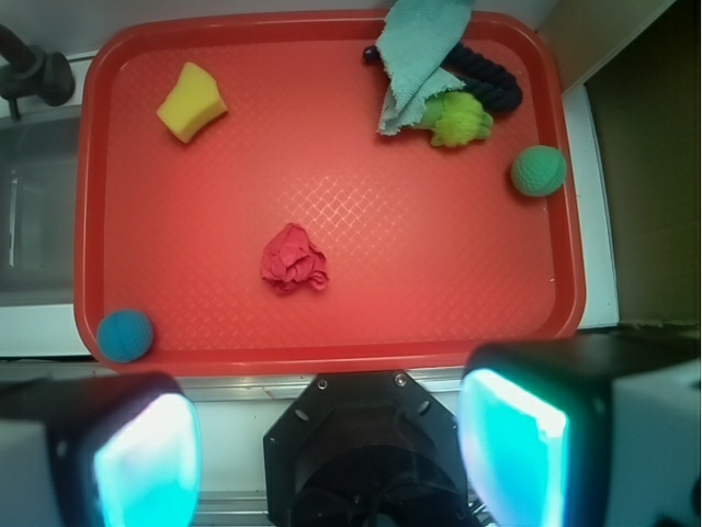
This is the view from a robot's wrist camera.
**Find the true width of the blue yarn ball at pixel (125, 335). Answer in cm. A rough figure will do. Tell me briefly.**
The blue yarn ball at pixel (125, 335) measures 4 centimeters across.

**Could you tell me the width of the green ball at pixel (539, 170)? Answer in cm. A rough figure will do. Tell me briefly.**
The width of the green ball at pixel (539, 170) is 4 centimeters.

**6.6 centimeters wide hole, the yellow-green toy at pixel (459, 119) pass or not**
yes

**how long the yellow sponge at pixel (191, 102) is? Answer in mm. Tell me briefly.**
The estimated length of the yellow sponge at pixel (191, 102) is 53 millimeters.

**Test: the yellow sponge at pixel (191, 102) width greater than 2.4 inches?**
no

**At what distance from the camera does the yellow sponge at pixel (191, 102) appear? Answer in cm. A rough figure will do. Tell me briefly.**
The camera is separated from the yellow sponge at pixel (191, 102) by 28 centimeters.

